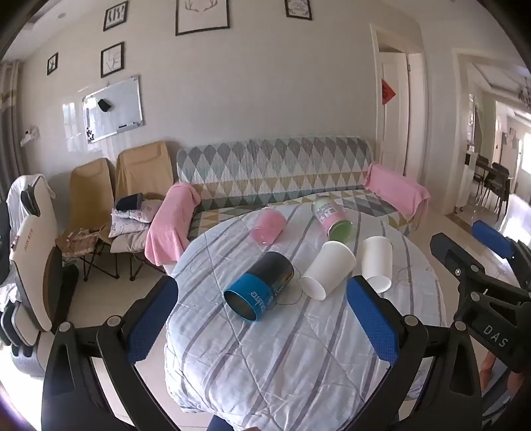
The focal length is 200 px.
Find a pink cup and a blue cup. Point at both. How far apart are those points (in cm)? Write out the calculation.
Pink cup: pixel (268, 226), depth ≈ 44.3 cm
Blue cup: pixel (261, 287), depth ≈ 28.0 cm
Offset across the image ≈ 8.2 cm
Depth offset = 44.3 - 28.0 = 16.3 cm
Straight-line distance = √(offset across the image² + depth offset²) = √(8.2² + 16.3²) = 18.2 cm
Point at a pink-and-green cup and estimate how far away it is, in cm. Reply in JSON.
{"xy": [332, 217], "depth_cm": 42.6}
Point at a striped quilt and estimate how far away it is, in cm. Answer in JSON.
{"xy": [272, 358], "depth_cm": 22.6}
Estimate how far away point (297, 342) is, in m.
0.245
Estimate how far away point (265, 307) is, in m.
0.278
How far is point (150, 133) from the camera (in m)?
1.318
